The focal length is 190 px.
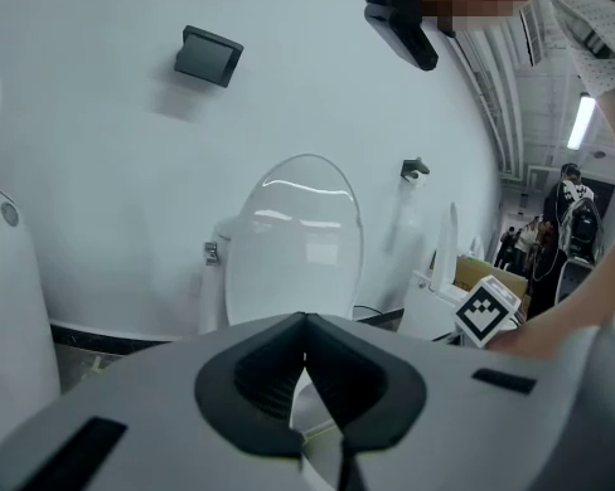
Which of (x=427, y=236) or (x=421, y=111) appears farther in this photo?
(x=427, y=236)

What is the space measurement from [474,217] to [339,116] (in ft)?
8.655

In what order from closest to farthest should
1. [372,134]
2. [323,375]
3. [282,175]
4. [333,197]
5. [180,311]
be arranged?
[323,375], [282,175], [333,197], [180,311], [372,134]

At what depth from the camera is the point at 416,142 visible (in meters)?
0.975

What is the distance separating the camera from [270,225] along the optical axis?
1.196 feet

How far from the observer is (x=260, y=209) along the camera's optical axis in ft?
1.140

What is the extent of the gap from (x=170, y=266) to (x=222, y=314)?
346 mm

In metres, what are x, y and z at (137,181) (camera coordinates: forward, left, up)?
(0.408, 0.481, 0.168)

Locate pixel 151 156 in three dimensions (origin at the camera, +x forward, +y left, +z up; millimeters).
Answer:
(406, 441, 241)

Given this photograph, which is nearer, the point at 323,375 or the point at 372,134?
the point at 323,375

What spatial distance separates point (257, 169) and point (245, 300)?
42.1 centimetres

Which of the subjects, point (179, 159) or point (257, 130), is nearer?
point (179, 159)

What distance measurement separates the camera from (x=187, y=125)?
0.424m

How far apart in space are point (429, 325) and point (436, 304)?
14.1 cm

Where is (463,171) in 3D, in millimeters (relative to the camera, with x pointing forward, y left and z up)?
(1521, -1579, 699)

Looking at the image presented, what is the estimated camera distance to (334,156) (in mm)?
711

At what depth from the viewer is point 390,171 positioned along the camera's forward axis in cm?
91.6

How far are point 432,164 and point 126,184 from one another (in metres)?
1.654

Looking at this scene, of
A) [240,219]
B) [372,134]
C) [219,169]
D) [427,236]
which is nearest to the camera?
[240,219]

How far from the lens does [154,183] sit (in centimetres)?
43.4

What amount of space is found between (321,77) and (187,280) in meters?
0.894

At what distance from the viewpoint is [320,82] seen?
570 mm

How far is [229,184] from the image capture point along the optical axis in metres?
0.549
